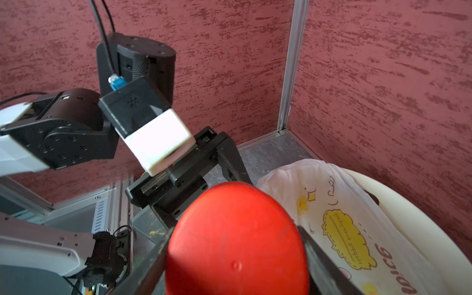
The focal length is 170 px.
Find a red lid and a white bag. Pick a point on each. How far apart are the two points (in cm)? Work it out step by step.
Red lid: at (236, 251), depth ~ 7.3 cm
White bag: at (327, 204), depth ~ 30.7 cm
Offset across the image ~ 18.2 cm
Depth offset = 30.7 - 7.3 = 23.4 cm
Distance = sqrt(offset across the image**2 + depth offset**2) = sqrt(18.2**2 + 23.4**2) = 29.6 cm
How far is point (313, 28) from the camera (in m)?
0.545
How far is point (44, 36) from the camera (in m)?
0.365
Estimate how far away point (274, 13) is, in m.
0.538
